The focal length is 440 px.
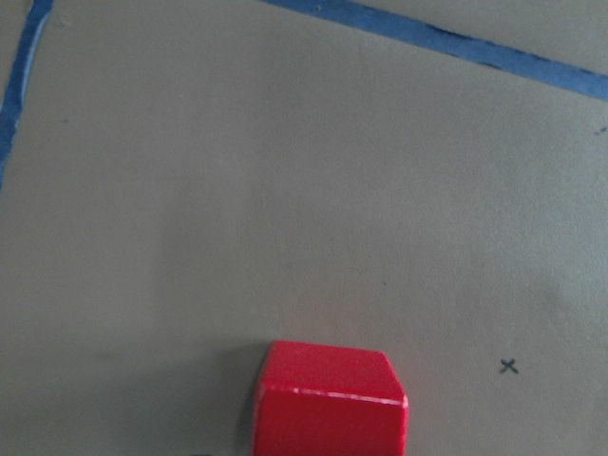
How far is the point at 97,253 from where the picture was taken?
191 millimetres

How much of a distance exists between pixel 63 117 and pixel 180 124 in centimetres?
5.1

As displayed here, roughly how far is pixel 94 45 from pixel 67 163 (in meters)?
0.05

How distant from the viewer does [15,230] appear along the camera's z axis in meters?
0.19

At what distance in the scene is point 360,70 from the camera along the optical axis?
0.609 feet

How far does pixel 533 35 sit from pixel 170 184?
0.17 m

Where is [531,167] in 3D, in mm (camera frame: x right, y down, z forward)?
(96, -25, 186)

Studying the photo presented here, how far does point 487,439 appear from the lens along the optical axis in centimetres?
19.3

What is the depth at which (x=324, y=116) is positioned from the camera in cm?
18.7

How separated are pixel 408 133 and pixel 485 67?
0.04 m

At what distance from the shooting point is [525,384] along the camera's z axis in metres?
0.19

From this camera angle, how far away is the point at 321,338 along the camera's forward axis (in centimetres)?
19.1

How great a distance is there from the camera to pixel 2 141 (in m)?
0.19

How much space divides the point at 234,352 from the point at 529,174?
5.84 inches

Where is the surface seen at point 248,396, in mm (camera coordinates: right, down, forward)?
(-25, 75, 193)

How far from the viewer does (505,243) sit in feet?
0.62

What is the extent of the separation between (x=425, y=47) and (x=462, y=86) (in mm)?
23

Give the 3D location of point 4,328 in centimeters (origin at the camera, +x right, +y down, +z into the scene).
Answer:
(-13.3, 4.5, 19.3)
